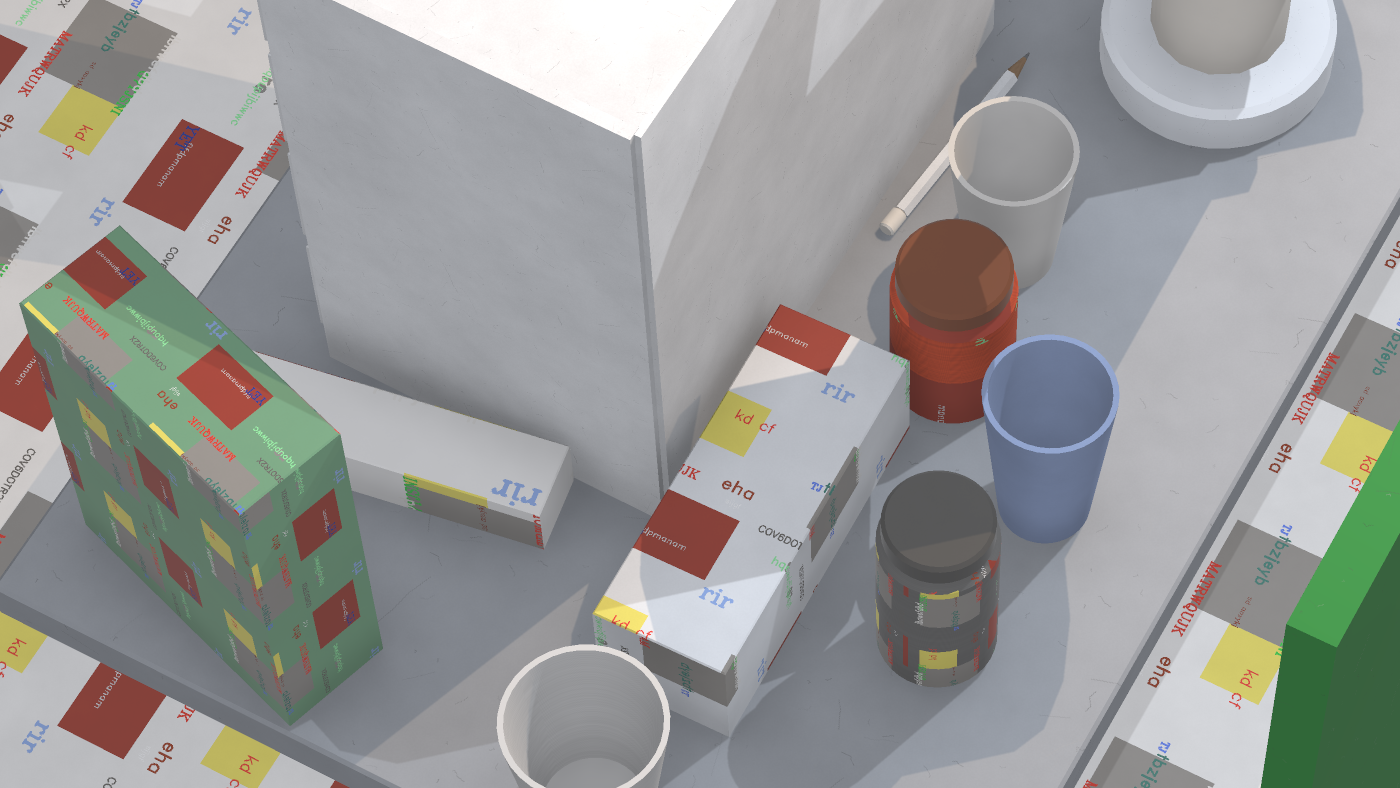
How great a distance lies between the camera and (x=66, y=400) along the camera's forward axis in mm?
2302

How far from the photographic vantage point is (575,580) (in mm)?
2415

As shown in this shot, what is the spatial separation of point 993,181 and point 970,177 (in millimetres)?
22

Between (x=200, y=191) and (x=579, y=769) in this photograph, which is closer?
(x=579, y=769)

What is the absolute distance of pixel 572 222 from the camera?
2218 millimetres

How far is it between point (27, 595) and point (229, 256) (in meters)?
0.22

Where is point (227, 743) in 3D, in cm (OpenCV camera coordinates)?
(-31.3, 23.2, 318.9)

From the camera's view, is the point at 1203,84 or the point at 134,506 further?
the point at 1203,84

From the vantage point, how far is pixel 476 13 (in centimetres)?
216.3

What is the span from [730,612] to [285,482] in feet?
0.81

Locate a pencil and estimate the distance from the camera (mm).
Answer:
(943, 158), 2523 mm

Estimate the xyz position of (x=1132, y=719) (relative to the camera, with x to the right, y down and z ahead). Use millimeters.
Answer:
(285, 215, 3176)

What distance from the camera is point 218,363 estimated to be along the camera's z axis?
2.23m

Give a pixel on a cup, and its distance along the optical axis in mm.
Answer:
(1016, 176), 2483 mm

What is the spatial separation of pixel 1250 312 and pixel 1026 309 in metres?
0.12

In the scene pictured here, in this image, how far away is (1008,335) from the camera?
239.9 cm

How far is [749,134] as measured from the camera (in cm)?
226.7

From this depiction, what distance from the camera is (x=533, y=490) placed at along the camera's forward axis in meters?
2.40
